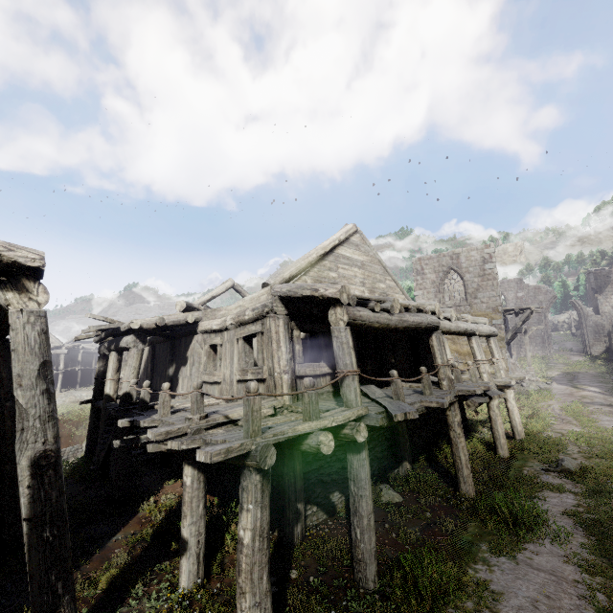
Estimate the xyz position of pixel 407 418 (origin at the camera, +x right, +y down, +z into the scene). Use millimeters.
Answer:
(1960, 2164, 5945)

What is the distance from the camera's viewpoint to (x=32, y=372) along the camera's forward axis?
4250 mm

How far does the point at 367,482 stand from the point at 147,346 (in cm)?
1356

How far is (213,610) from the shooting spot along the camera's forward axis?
4.82m

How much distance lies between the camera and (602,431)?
523 inches

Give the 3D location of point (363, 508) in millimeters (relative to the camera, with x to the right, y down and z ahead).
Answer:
(1020, 3610, 5488)

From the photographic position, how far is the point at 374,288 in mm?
12180

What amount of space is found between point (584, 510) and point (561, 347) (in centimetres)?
4817

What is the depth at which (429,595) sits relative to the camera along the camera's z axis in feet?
16.3

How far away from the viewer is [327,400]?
798 centimetres

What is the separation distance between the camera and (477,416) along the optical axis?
1881 centimetres

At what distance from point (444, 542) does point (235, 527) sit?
15.0ft

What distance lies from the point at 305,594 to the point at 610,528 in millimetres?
6628

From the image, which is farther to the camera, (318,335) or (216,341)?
(216,341)

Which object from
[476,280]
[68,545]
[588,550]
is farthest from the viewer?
[476,280]

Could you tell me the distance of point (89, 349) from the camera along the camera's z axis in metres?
41.1

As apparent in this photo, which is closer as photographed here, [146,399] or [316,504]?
[316,504]

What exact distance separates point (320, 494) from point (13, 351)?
6.93m

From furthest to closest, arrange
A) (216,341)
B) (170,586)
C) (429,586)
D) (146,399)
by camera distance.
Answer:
(216,341) → (146,399) → (170,586) → (429,586)

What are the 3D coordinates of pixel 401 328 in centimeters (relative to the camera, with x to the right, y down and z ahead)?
(255, 58, 821)

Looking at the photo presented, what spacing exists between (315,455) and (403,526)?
2558mm

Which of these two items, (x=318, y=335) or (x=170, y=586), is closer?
(x=170, y=586)

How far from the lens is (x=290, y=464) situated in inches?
275
